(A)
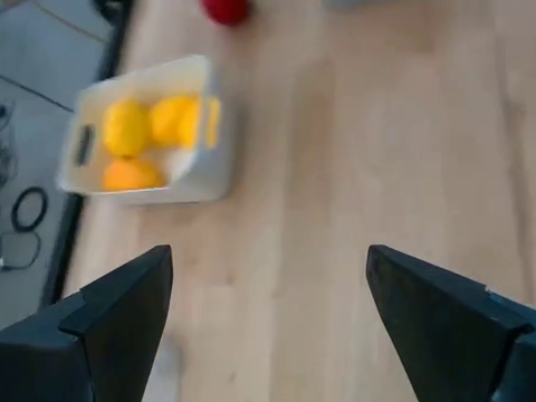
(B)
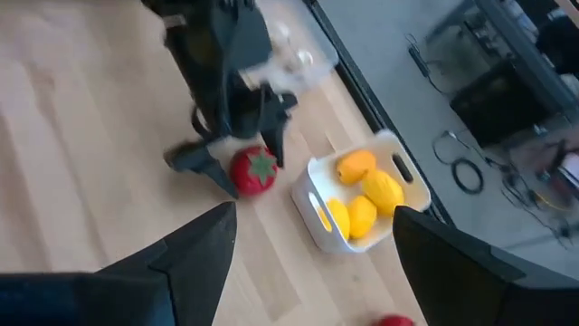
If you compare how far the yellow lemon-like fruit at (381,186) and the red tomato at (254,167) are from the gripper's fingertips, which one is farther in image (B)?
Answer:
The yellow lemon-like fruit
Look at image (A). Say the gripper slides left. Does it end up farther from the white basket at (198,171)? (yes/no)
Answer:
No
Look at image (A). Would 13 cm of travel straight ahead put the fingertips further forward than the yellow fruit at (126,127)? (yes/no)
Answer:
No
